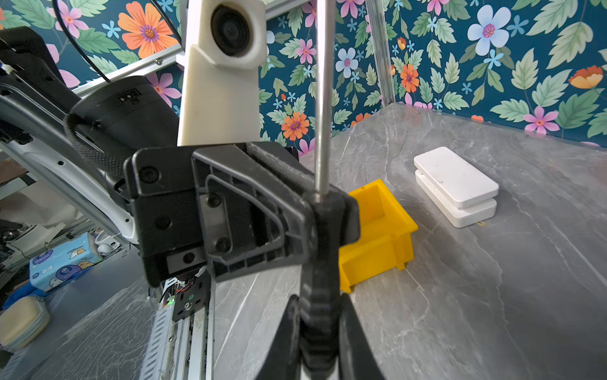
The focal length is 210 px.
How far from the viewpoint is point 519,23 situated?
1.315 ft

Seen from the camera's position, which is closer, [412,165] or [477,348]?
[477,348]

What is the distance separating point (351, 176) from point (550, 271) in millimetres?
382

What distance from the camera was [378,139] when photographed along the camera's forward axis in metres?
0.65

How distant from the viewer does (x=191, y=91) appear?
11.7cm

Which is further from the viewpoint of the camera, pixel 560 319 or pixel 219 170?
pixel 560 319

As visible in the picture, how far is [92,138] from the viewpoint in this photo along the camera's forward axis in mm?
150

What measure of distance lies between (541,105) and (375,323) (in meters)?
0.51

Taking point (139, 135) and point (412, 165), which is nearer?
point (139, 135)

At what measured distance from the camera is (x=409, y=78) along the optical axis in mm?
713

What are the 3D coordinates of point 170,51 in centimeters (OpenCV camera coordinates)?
(-38.1, -32.0, 55.3)

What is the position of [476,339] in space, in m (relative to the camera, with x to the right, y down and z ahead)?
(0.182, 0.168, 0.244)

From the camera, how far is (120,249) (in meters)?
0.72

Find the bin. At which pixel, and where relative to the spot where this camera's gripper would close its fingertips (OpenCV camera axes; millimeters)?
[374,260], offset (84, 54, 215)

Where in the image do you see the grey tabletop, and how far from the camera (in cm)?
(493, 296), 26.8 cm

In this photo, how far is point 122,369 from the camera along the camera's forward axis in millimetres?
377

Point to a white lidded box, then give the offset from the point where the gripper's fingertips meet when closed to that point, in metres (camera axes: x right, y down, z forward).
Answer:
(456, 184), offset (0.227, -0.048, 0.250)

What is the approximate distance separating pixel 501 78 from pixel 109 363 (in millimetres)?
959

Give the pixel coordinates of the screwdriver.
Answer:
[323,115]

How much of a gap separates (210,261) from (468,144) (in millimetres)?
563

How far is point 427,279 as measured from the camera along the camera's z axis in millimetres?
309
